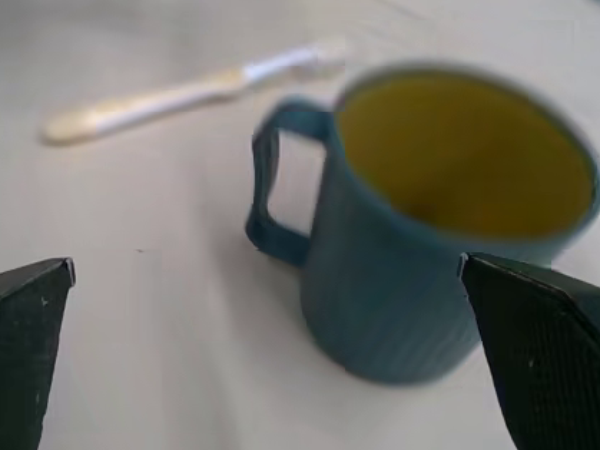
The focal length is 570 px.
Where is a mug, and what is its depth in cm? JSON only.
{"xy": [401, 222], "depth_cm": 14.9}
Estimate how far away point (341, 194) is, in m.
0.165
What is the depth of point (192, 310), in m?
0.226
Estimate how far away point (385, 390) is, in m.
0.211
